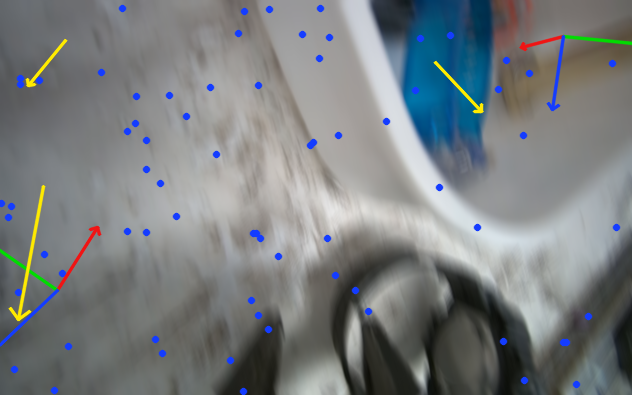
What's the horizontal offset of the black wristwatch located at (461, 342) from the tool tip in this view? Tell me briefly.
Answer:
7.0 cm to the right or so.
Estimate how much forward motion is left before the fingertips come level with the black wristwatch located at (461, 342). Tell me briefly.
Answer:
Looks like 0.5 cm.
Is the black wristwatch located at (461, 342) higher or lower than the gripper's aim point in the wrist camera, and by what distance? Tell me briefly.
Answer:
Go 1.8 cm down.
